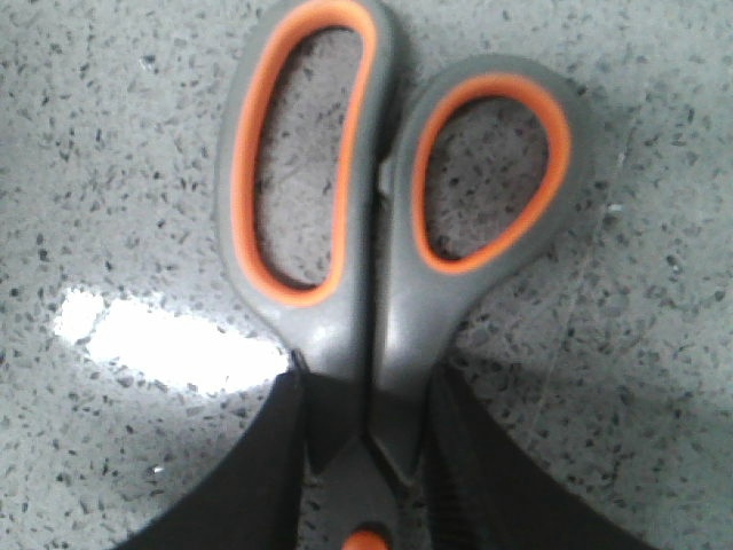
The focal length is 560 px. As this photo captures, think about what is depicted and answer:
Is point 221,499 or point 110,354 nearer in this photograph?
point 221,499

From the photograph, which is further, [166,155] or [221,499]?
[166,155]

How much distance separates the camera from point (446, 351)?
118 mm

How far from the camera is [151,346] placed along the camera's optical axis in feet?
0.423

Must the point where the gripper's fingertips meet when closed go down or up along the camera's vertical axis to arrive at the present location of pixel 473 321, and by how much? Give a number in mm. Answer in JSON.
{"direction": "up", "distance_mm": 18}

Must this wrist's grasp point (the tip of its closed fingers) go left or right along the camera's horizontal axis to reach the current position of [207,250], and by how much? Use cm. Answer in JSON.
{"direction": "left", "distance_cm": 3.8}

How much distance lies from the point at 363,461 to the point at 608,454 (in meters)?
0.057

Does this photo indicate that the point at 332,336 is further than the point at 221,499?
Yes

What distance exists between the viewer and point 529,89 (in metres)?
0.119

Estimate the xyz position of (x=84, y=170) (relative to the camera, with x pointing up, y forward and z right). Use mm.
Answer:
(21, 130, -66)

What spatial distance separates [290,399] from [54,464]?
68mm

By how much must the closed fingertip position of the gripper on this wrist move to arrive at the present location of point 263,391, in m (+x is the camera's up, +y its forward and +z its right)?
(0.003, 0.011, -0.025)

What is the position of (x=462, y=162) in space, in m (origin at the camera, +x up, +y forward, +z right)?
(0.023, 0.127, 0.021)

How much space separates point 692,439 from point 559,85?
0.279 feet

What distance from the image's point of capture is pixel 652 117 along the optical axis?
12.9 cm

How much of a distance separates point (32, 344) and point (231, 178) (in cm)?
6.0

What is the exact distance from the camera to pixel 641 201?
0.422 feet

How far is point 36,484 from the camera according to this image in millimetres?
129

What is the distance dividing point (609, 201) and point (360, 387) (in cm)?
7.0

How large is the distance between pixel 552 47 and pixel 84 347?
0.127 meters

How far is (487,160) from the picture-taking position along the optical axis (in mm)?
127

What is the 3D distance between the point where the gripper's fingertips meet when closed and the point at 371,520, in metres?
0.023

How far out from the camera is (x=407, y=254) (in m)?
0.117

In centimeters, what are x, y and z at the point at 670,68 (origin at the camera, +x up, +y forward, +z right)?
(4.5, 13.0, 6.9)

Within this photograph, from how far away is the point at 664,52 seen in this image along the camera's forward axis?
13.0cm
